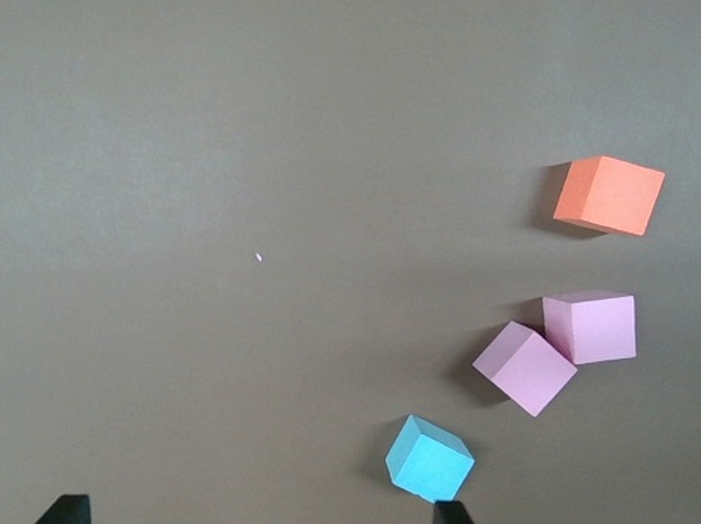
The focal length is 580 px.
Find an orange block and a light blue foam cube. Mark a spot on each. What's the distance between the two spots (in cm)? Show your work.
Orange block: pixel (612, 193), depth ~ 53.0 cm
Light blue foam cube: pixel (429, 460), depth ~ 56.6 cm
Offset across the image ~ 30.1 cm
Depth offset = 56.6 - 53.0 = 3.6 cm
Total distance = sqrt(offset across the image**2 + depth offset**2) = sqrt(30.1**2 + 3.6**2) = 30.3 cm
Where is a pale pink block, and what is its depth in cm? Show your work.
Location: (522, 363)
Opposite edges: (494, 340), (557, 393)
Size in pixels = sqrt((557 - 494)**2 + (393 - 340)**2) = 82 px
Actual size ~ 7.8 cm
Distance from the camera = focal length * actual size / size in pixels = 580 * 7.8 / 82 = 55.2 cm
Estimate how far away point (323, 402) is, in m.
0.62
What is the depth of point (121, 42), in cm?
56.3
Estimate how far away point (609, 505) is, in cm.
63.6
